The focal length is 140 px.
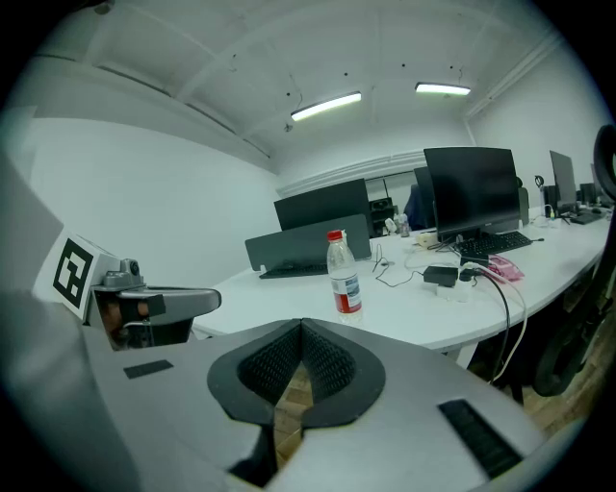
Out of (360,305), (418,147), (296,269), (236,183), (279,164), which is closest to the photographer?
(360,305)

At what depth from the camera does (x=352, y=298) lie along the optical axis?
312 millimetres

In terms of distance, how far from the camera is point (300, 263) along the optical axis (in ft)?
2.938

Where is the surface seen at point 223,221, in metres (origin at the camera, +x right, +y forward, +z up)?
(-1.106, 1.802, 0.336)

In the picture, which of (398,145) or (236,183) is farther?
(398,145)

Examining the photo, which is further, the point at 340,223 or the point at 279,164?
the point at 279,164

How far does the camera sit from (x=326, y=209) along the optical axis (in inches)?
36.01

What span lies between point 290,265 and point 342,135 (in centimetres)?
355.8

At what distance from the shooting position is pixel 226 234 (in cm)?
181.3

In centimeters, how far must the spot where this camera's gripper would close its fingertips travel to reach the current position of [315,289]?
49.5

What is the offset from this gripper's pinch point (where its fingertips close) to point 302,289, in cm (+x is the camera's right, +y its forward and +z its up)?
(-0.7, 50.3, -13.3)

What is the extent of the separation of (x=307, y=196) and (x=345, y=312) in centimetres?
78.1

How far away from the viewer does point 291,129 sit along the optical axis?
2347mm

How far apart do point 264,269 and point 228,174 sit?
1.894 metres

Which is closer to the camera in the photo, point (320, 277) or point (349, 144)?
point (320, 277)

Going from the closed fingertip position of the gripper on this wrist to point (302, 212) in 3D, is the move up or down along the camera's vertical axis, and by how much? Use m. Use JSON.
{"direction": "up", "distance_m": 0.278}

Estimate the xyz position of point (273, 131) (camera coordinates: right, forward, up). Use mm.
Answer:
(-750, 2854, 2703)

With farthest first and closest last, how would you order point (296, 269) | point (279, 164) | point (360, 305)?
point (279, 164) → point (296, 269) → point (360, 305)

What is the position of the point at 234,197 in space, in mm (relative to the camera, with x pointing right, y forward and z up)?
(-1107, 2066, 759)

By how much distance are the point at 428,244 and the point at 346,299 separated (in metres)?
0.725

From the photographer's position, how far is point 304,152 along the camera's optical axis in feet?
10.799

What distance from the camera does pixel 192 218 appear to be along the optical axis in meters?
1.372

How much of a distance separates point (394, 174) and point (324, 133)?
6.455 feet

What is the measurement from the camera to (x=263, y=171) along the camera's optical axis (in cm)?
299.7

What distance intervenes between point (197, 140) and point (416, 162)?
4.254m

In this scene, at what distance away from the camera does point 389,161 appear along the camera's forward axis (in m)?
2.796

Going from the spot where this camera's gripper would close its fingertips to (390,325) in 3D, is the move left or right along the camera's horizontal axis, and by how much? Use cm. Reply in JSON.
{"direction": "right", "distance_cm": 20.2}
